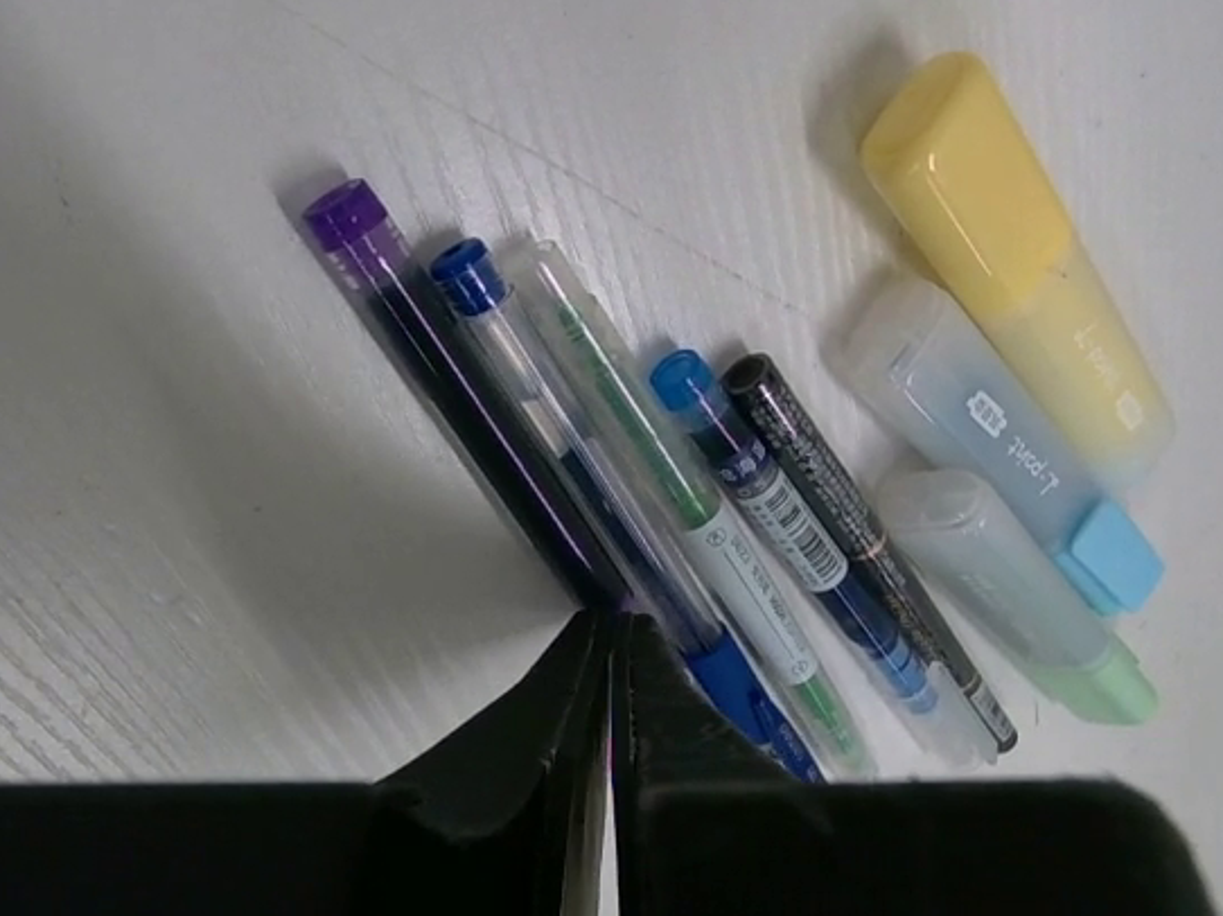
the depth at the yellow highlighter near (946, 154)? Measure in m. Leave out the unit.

0.134

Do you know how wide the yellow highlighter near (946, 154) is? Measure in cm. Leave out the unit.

2.3

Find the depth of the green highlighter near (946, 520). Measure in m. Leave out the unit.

0.168

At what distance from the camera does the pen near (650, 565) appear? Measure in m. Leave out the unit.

0.150

